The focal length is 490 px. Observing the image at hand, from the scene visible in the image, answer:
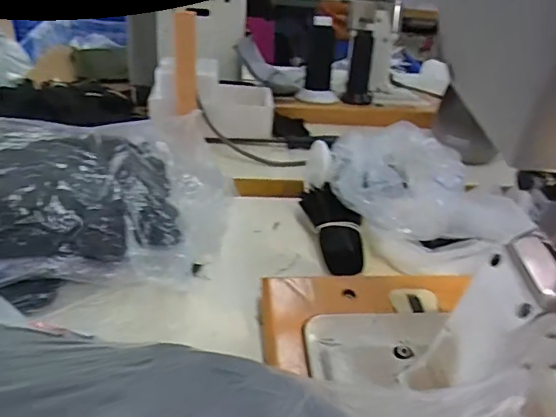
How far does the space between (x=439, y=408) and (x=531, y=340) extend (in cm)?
7.2

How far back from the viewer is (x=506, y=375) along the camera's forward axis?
290 mm

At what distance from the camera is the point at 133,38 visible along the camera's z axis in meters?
0.801

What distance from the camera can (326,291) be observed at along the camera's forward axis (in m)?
0.469

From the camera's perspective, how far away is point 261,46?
1555mm

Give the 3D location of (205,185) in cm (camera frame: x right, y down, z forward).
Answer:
(-8.2, -2.6, 54.9)

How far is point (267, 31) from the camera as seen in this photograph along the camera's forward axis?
153.1 centimetres

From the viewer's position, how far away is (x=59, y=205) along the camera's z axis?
433mm

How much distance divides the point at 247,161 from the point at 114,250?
28.6 cm

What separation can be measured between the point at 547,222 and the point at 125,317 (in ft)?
1.124

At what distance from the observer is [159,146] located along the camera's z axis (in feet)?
1.907

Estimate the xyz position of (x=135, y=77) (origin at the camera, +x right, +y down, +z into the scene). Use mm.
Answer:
(-241, -221, 828)

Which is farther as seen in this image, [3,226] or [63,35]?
[63,35]

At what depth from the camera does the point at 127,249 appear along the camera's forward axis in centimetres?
46.2

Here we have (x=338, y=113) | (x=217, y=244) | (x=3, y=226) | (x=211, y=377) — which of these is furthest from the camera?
(x=338, y=113)

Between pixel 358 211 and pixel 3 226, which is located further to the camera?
pixel 358 211

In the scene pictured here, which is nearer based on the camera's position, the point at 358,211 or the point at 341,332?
the point at 341,332

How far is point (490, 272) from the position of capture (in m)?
0.306

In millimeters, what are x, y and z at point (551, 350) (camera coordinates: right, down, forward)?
(161, 84, 290)

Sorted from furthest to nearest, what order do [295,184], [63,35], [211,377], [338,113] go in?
1. [63,35]
2. [338,113]
3. [295,184]
4. [211,377]

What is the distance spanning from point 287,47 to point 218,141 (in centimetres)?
140.2

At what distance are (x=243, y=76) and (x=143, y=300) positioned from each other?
50.3 centimetres

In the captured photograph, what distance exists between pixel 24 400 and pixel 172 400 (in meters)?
0.087
